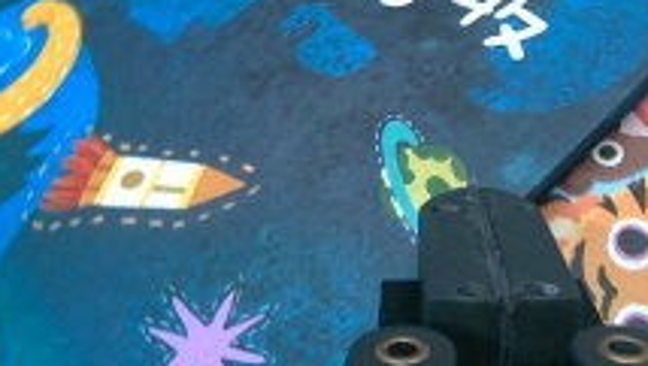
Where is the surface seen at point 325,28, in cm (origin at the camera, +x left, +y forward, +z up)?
(-0.1, 13.8, 3.2)

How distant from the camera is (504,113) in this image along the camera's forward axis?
10.6cm

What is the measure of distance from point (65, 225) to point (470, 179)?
70 millimetres

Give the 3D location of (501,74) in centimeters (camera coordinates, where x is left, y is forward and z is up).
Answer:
(-3.1, 11.3, 1.9)

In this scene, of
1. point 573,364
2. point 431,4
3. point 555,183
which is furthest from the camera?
point 431,4

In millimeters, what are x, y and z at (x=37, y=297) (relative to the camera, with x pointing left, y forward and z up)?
(44, 110, -18)

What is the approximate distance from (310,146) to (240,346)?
37 millimetres

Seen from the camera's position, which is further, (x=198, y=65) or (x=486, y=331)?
(x=198, y=65)

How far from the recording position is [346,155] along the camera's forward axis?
111 mm

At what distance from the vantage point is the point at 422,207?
93 mm

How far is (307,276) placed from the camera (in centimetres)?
9.8

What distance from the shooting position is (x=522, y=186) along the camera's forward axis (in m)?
0.097

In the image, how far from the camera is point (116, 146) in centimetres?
13.1

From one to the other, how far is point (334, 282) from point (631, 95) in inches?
2.32

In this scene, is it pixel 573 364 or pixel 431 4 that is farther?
pixel 431 4

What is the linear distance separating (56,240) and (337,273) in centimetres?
5.1

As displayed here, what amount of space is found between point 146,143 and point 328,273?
50 millimetres

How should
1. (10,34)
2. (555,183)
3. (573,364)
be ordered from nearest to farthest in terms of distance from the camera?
1. (573,364)
2. (555,183)
3. (10,34)

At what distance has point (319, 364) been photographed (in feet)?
0.297

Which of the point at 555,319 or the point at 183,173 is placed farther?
the point at 183,173

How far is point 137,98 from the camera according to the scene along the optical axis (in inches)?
5.52

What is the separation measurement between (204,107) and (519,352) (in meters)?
0.082

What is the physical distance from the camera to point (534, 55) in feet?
0.372
